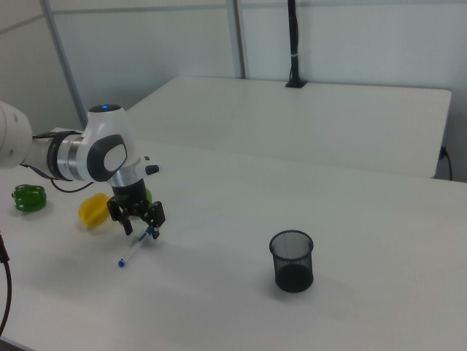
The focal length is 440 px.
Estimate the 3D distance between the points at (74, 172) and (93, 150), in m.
0.063
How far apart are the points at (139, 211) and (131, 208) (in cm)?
2.4
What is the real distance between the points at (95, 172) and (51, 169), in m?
0.102
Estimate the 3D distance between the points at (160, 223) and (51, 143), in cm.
31.4
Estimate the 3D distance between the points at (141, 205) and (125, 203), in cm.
3.9
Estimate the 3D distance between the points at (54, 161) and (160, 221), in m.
0.294
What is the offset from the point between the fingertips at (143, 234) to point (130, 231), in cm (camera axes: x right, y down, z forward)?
-3.6, -0.6, 1.1
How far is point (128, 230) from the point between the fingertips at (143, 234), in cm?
4.0
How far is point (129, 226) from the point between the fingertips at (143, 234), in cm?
4.2
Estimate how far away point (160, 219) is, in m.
1.084
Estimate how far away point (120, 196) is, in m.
1.027
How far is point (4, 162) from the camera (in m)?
0.680
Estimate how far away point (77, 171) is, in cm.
88.4
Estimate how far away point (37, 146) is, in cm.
88.2
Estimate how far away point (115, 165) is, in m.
0.915
